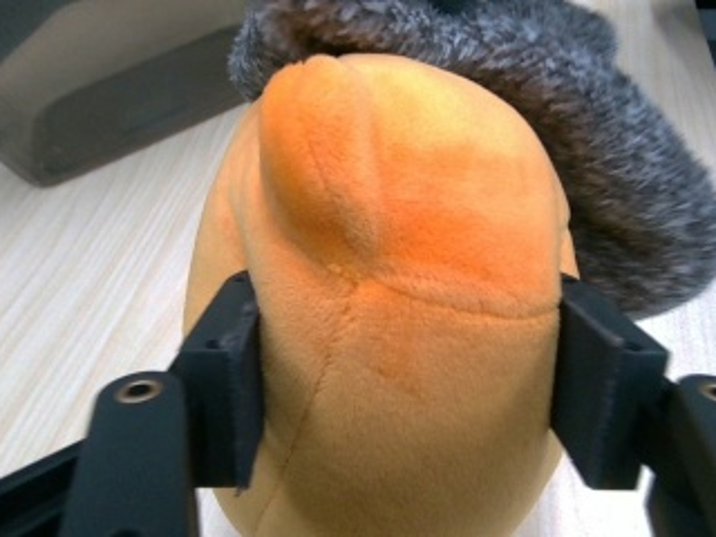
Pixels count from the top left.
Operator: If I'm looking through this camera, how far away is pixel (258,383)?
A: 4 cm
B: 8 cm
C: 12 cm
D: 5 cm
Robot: B
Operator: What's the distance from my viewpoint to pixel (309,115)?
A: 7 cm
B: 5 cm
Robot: A
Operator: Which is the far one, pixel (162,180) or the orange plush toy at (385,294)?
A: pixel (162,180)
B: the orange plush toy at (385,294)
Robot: A
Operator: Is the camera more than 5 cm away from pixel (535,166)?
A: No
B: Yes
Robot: B
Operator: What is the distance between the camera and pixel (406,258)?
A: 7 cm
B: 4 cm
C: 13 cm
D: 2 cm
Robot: A
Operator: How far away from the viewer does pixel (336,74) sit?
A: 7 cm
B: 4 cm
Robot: A
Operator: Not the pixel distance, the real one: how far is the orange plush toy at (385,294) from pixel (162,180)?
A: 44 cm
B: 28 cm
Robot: B
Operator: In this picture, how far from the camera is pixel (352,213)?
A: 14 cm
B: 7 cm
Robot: B
